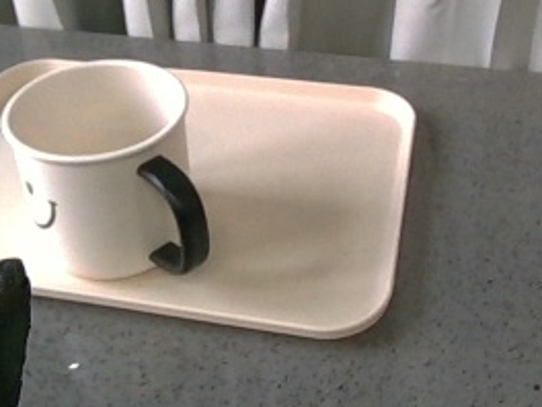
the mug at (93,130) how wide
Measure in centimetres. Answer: I'd put it at 8.1 cm.
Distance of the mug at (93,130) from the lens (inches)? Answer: 18.5 in, roughly.
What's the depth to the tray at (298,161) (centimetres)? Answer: It's roughly 52.8 cm from the lens.
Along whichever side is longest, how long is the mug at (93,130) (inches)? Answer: Probably 4.8 in.
